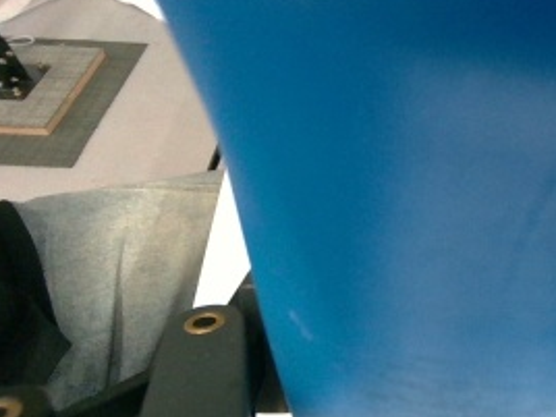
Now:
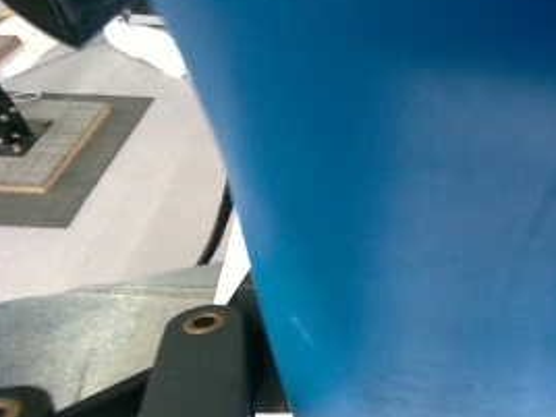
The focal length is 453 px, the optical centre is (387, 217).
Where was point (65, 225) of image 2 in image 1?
[70, 165]
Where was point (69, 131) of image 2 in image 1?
[66, 76]
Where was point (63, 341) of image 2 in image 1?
[102, 220]
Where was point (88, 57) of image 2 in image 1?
[78, 2]
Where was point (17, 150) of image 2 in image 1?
[17, 94]
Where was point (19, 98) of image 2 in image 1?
[14, 43]
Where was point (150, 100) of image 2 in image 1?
[144, 46]
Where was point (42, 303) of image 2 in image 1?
[81, 195]
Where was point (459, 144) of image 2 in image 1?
moved
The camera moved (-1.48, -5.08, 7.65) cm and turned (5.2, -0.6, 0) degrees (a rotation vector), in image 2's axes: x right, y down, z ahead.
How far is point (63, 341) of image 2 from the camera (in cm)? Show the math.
Match in image 1: (102, 220)
Lens distortion: small
With the camera's turn undone = (102, 220) rotated by (-5.2, 0.6, 0) degrees = (107, 261)
Parallax in y = 261 - 341 = -80 px
Pixels from centre = 261 - 217 = 44 px
Depth = (focal length * move down - pixels from centre * move ahead) / parallax = (453 * (-5.08) - 44 * 7.65) / (-80) = (-2301.24 - 336.6) / (-80) = -2637.84 / (-80) = 33.0 cm
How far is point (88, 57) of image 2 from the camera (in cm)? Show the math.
Match in image 1: (78, 2)
Lens distortion: small
With the camera's turn undone = (78, 2) rotated by (-5.2, 0.6, 0) degrees = (96, 52)
Parallax in x = 96 - 88 = 8 px, too small to triangulate
Depth: about 179.3 cm
